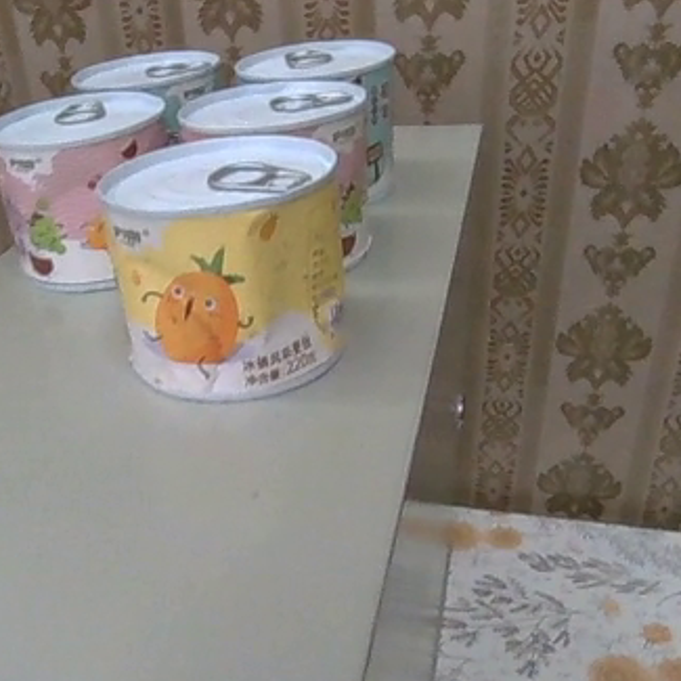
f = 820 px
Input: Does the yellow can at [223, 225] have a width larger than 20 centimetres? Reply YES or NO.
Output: NO
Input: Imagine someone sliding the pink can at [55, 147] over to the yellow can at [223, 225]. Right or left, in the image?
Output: right
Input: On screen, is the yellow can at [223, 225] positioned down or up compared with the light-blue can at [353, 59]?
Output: down
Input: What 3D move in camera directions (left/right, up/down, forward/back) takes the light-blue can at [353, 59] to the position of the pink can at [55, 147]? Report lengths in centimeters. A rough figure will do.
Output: 12 centimetres left, 7 centimetres down, 7 centimetres back
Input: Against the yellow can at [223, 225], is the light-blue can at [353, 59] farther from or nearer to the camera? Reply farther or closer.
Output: farther
